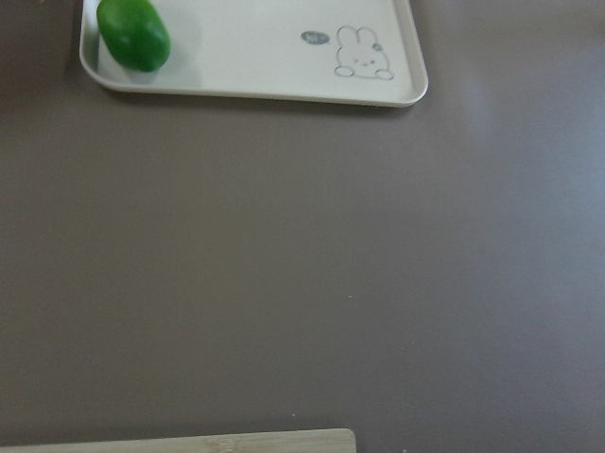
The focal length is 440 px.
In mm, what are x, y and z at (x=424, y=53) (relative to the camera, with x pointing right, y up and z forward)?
(96, 139, 346)

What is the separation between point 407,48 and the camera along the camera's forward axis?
34.2 cm

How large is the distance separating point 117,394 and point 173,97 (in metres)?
0.189

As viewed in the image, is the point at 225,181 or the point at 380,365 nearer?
the point at 380,365

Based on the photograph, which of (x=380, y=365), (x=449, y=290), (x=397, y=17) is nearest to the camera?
(x=380, y=365)

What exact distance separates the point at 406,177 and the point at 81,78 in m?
0.229

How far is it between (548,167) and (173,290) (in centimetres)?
27.9

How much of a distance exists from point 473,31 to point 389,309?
0.244 metres

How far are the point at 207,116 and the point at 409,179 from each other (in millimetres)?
145

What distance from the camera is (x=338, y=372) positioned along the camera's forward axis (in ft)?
0.830

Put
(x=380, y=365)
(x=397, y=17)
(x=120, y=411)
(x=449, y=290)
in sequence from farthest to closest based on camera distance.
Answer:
(x=397, y=17)
(x=449, y=290)
(x=380, y=365)
(x=120, y=411)

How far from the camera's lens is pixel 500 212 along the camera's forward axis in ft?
1.006

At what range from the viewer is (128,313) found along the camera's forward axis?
24.8 centimetres

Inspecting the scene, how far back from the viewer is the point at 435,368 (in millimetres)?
263

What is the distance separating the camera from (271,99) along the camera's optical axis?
1.017 feet

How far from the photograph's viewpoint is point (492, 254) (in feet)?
0.967

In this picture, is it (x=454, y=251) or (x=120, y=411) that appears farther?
(x=454, y=251)

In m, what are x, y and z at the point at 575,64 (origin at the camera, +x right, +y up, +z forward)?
(0.227, 0.137, 0.365)

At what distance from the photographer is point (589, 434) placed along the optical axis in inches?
10.38

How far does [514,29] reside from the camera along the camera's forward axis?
36.7 cm

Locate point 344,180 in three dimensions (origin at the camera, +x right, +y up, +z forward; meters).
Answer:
(0.028, 0.033, 0.296)

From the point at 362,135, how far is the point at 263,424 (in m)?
0.197

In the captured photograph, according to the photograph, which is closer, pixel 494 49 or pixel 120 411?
pixel 120 411
